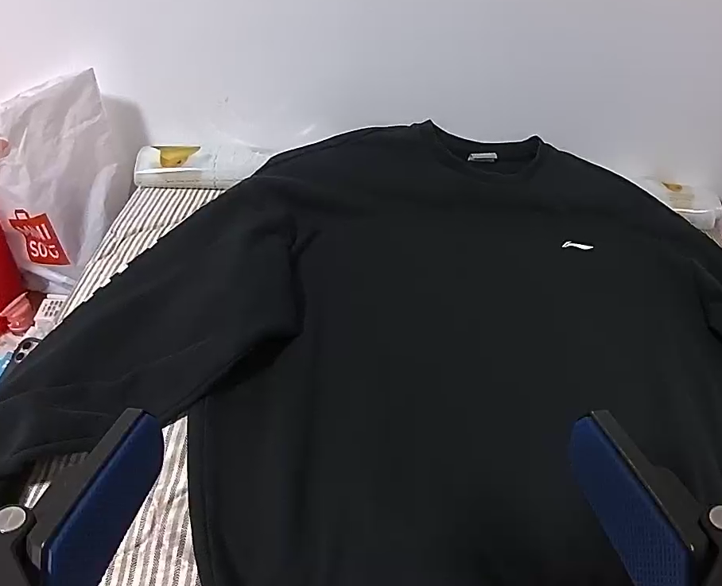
The spot at pixel (261, 226) is how far from the camera?
About 49.0 centimetres.
is the spot at pixel (573, 285) further away than 21 centimetres from cam
Yes.
Next: the spot at pixel (424, 413) or the spot at pixel (576, 177), which is closer to the camera?
The spot at pixel (424, 413).
The spot at pixel (301, 284) — depth?
About 46.6 centimetres.
